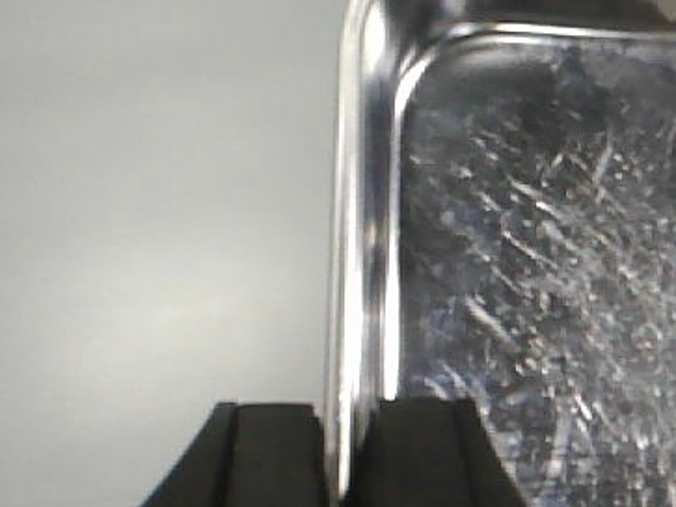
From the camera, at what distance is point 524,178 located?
0.156m

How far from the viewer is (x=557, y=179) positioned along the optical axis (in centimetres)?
15.7

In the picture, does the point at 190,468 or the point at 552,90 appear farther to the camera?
the point at 552,90

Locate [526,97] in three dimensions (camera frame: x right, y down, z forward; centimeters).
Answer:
(3.3, -2.7, 16.1)

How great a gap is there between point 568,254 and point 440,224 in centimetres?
2.2

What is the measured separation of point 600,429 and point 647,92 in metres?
0.063

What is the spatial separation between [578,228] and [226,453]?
0.080 m

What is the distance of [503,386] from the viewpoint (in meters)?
0.145

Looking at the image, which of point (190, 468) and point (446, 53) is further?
point (446, 53)

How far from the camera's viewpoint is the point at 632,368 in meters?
0.151

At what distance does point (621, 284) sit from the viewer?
15.4 centimetres

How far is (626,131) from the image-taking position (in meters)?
0.164

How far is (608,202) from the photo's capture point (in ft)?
0.518

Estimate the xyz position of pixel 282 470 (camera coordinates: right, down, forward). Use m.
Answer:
(-0.006, 0.022, 0.098)

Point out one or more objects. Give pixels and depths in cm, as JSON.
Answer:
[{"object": "cut-off silver tray", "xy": [647, 347], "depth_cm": 15.2}]

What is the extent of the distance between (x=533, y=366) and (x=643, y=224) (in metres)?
0.033

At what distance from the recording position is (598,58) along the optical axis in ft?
0.553
